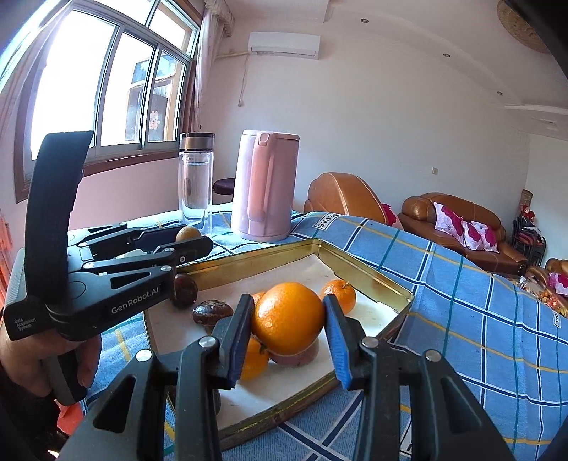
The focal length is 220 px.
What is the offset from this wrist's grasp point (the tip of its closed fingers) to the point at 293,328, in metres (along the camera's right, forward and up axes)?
(0.002, -0.033, -0.003)

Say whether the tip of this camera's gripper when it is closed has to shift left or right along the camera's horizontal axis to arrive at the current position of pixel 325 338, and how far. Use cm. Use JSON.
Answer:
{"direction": "right", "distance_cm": 4.3}

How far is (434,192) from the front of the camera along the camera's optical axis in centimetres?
235.8

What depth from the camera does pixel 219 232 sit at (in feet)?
1.54

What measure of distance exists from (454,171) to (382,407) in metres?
3.32

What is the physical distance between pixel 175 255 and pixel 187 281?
0.11 meters

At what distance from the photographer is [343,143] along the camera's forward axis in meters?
2.24

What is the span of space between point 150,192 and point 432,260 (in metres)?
1.75

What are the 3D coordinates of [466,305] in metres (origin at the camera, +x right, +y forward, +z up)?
(0.313, 0.270, -0.107)

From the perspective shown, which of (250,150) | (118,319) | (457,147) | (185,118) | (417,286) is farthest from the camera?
(457,147)

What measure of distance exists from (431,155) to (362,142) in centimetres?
98.6

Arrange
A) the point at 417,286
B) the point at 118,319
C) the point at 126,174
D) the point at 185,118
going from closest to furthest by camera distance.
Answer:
the point at 118,319 < the point at 417,286 < the point at 126,174 < the point at 185,118

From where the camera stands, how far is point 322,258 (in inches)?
14.65

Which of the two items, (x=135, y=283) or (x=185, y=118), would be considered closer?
(x=135, y=283)

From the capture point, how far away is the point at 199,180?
0.35 meters

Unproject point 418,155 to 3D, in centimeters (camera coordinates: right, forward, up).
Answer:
(165.8, 220.4, 111.0)

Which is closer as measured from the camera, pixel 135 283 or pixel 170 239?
pixel 135 283

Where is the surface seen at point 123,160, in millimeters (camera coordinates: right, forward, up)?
(-1066, 1048, 548)

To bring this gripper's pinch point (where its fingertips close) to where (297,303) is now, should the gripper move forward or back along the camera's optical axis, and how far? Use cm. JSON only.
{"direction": "back", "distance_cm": 2.8}

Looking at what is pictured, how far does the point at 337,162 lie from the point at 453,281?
2.28 metres

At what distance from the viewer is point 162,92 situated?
149.6cm

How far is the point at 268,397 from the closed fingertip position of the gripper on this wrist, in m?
0.10

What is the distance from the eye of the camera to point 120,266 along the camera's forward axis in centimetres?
10.7

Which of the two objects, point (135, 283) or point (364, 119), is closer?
point (135, 283)

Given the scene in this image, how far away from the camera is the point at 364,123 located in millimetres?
2119

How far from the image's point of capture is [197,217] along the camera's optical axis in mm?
370

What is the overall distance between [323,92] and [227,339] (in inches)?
103.69
